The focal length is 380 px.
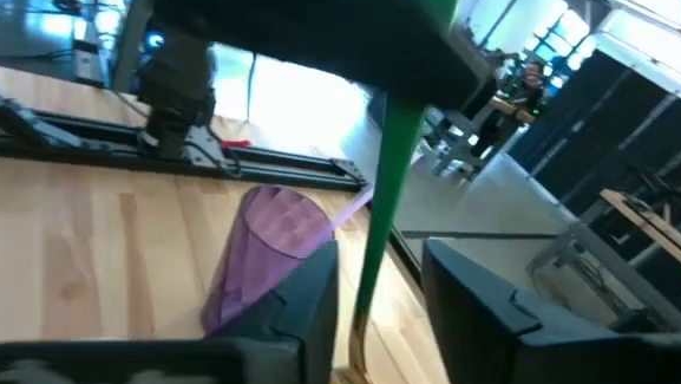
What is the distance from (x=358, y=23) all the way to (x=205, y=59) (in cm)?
42.8

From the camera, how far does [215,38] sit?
10.0 centimetres

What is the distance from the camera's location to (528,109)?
3.518 metres

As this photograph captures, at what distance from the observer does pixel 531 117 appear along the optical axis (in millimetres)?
3470

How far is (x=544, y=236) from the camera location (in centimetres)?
382.2

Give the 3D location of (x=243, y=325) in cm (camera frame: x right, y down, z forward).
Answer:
(-1.5, 2.1, 6.2)

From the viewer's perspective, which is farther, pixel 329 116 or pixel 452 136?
pixel 452 136

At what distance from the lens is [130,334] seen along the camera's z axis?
1.162ft

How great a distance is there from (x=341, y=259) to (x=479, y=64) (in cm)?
52.3

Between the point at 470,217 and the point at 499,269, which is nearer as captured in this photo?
the point at 499,269

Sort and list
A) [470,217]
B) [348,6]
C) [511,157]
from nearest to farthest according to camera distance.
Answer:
[348,6] < [470,217] < [511,157]

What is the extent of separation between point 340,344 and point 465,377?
409 mm

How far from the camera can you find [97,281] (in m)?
0.376

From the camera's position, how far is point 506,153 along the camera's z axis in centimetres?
506.9

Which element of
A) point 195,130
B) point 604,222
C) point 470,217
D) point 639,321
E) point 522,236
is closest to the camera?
point 195,130

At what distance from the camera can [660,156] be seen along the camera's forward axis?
3.837 metres

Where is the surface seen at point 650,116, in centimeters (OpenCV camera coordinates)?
(326.5, -79.5, 390.2)

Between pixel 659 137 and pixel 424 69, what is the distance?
5.029m

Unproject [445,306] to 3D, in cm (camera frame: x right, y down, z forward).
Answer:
(2.6, 2.8, 9.3)

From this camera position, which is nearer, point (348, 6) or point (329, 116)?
point (348, 6)

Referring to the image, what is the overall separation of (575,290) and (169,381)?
3.545 metres

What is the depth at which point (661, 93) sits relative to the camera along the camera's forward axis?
3.846 m

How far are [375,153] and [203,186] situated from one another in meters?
2.780
